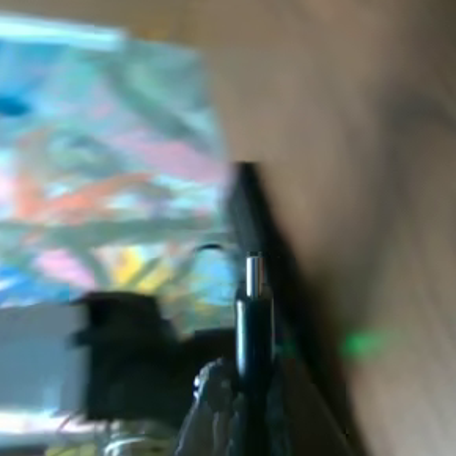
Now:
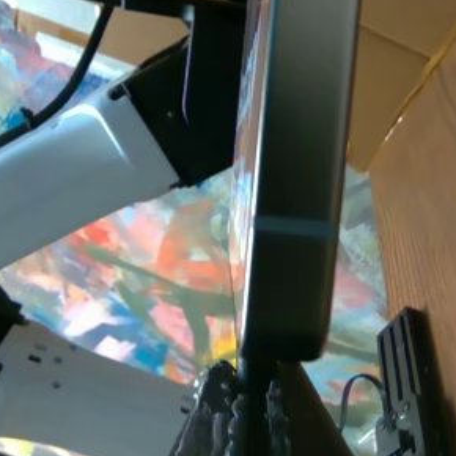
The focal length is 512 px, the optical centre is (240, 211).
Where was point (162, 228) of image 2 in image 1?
[5, 174]
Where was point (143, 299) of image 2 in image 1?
[21, 254]
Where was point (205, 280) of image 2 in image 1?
[76, 213]
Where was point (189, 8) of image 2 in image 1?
moved
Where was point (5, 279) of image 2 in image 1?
out of view
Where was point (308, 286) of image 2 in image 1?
moved
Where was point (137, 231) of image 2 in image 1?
out of view
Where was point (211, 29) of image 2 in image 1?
moved
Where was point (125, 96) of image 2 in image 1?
moved
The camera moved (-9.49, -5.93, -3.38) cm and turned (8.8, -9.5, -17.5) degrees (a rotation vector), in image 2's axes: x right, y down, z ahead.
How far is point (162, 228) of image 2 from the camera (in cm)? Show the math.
In image 1: (5, 174)
Lens distortion: small
With the camera's turn undone = (5, 174) rotated by (-8.8, 9.5, 17.5) degrees = (110, 199)
Shift in x = 110 - 162 = -52 px
Pixels from centre = 110 - 240 = -130 px
Depth = (focal length × move right - pixels from centre × move ahead) / shift = (512 × (-9.49) - (-130) × (-3.38)) / (-52) = (-4858.88 - 439.4) / (-52) = -5298.28 / (-52) = 101.9 cm
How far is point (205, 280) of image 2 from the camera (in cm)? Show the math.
In image 1: (76, 213)
Lens distortion: small
With the camera's turn undone = (76, 213) rotated by (-8.8, 9.5, 17.5) degrees = (159, 254)
Shift in x = 159 - 205 = -46 px
Pixels from centre = 159 - 240 = -81 px
Depth = (focal length × move right - pixels from centre × move ahead) / shift = (512 × (-9.49) - (-81) × (-3.38)) / (-46) = (-4858.88 - 273.78) / (-46) = -5132.66 / (-46) = 111.6 cm
